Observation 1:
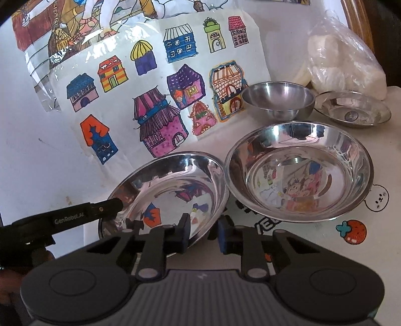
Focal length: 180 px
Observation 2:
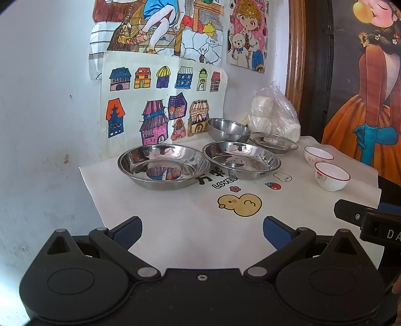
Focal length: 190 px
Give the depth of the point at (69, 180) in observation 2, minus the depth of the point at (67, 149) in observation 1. 8 centimetres
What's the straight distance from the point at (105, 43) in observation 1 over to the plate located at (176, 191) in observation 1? 24 centimetres
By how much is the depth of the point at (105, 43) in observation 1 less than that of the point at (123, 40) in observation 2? 9 centimetres
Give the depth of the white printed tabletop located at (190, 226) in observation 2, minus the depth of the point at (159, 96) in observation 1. -4 centimetres
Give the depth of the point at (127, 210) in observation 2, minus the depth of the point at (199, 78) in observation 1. -4 centimetres
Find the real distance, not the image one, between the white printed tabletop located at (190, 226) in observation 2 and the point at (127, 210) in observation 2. 9 centimetres
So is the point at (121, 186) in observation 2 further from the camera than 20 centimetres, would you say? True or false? True
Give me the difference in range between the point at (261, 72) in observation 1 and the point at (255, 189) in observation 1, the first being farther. 13 centimetres
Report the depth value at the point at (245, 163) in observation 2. 39 centimetres
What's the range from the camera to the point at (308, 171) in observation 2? 40 centimetres
